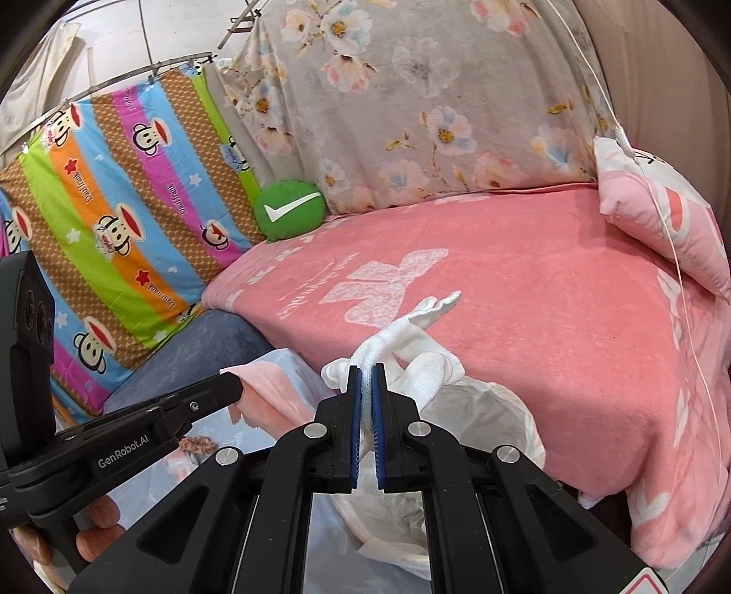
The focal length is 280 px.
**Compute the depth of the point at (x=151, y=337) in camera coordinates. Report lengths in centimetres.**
About 91.5 cm from the camera.

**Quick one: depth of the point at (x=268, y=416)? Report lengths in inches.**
About 6.4 in from the camera.

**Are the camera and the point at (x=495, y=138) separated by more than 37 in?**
No.

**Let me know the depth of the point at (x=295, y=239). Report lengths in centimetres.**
Roughly 118.1 cm from the viewpoint.

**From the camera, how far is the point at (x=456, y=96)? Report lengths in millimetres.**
It's about 624 mm away.

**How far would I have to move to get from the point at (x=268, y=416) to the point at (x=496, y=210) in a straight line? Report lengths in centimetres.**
Approximately 74.0 cm.

